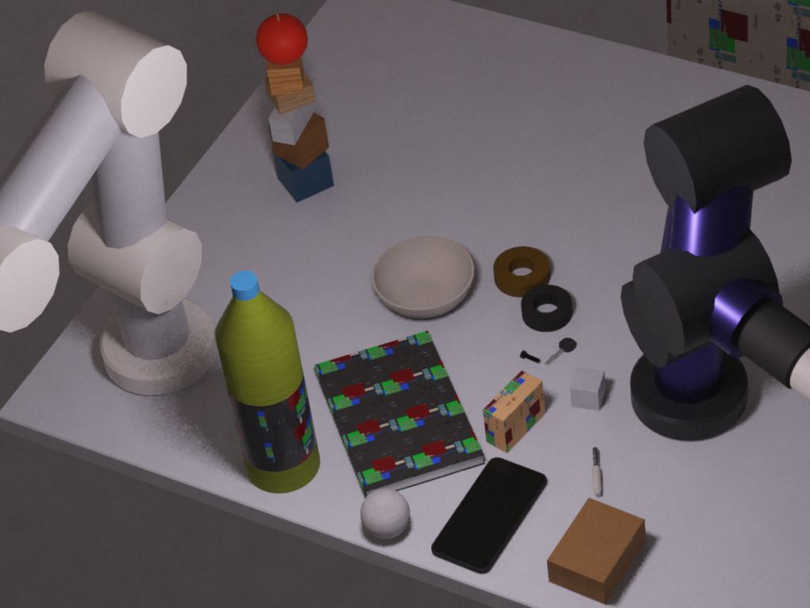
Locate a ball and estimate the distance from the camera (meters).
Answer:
(384, 513), 2.685 meters

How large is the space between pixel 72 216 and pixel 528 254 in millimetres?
1681

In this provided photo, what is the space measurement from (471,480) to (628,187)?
51.5 cm

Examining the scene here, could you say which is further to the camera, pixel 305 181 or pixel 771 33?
pixel 771 33

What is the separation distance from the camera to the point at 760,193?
119.94 inches

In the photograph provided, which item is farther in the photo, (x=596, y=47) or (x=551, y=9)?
(x=551, y=9)

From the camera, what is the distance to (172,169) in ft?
14.88

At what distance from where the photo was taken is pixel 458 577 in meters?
2.68

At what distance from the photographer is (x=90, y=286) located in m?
4.34

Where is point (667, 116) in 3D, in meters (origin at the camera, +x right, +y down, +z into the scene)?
(0.346, -0.247, 3.163)

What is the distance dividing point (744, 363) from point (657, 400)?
138 mm

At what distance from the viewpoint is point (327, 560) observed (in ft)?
12.65

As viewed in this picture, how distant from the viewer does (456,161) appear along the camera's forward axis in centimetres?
314.4

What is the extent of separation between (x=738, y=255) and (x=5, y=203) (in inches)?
30.72

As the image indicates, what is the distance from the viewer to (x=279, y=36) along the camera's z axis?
2.94 metres

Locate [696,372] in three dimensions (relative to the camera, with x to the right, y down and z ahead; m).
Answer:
(0.332, 0.078, 2.733)

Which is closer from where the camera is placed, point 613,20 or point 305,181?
point 305,181

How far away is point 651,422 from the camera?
2779 mm
